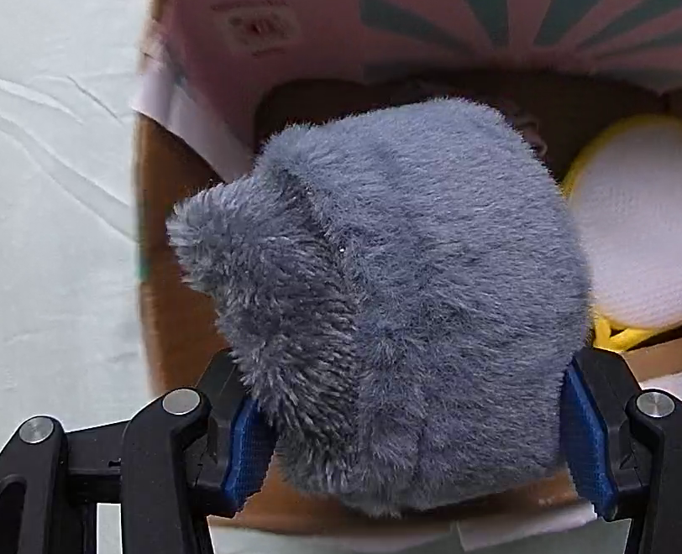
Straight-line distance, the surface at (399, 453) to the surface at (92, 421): 227 millimetres.
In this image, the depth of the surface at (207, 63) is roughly 164 millimetres.
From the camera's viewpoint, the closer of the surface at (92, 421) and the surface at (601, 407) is the surface at (601, 407).
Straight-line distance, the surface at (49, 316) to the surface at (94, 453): 202 millimetres.
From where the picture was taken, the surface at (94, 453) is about 77 millimetres away.
